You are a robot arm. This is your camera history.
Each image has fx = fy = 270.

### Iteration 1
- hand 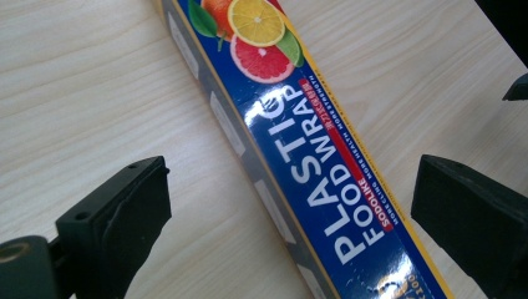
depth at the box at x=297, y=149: 12.8 centimeters.

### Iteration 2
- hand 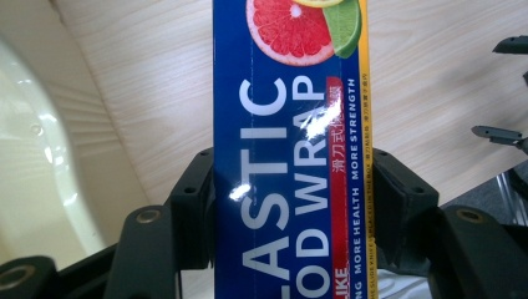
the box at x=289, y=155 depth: 8.6 centimeters.

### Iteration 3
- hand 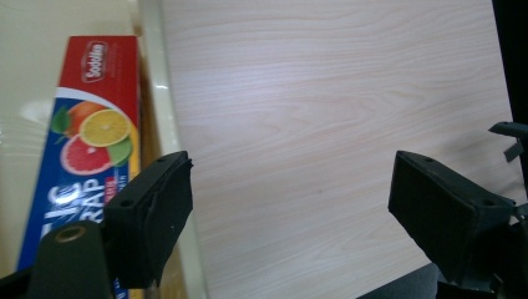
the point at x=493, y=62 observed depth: 45.3 centimeters.
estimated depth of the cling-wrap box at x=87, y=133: 16.7 centimeters.
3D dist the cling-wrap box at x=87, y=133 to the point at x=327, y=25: 30.4 centimeters.
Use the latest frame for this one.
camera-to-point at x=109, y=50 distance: 20.6 centimeters.
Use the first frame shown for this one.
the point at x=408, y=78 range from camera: 22.5 centimeters.
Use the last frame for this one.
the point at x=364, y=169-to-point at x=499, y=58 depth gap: 9.4 centimeters.
